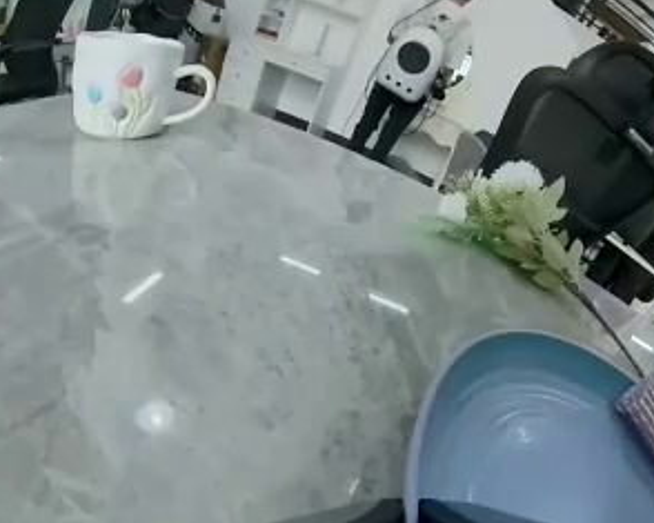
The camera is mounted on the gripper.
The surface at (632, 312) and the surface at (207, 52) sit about 372.3 cm from each other.
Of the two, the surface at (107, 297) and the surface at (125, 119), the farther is the surface at (125, 119).
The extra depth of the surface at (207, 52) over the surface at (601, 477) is 294.4 cm.
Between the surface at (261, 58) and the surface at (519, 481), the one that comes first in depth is the surface at (519, 481).
